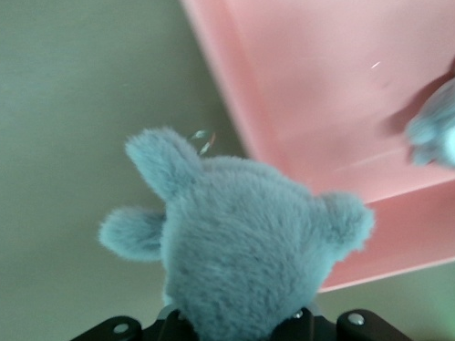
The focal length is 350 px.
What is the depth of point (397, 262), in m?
0.328
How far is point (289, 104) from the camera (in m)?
0.347
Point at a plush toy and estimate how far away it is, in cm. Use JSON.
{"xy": [245, 245], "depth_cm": 10.8}
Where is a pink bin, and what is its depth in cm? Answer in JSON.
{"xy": [336, 73], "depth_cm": 33.0}
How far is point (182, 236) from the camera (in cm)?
11.2
